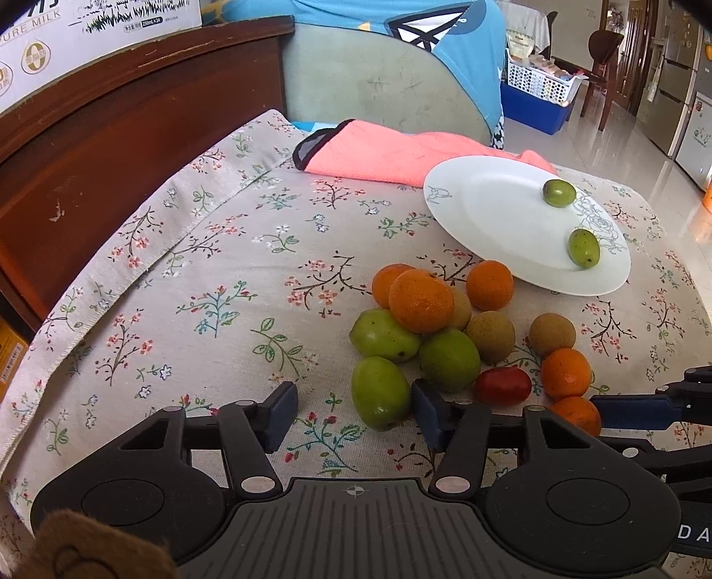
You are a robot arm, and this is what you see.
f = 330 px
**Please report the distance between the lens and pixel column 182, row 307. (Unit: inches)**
That's 8.2 in.

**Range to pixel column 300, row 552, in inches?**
The depth is 1.6 in.

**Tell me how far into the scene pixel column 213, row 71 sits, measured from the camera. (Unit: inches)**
I'd estimate 10.7 in.

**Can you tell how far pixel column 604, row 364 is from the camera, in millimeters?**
Somewhere near 172 mm.

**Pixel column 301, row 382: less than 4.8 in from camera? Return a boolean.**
false

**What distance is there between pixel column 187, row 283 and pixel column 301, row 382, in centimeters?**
Roughly 12.2 cm.

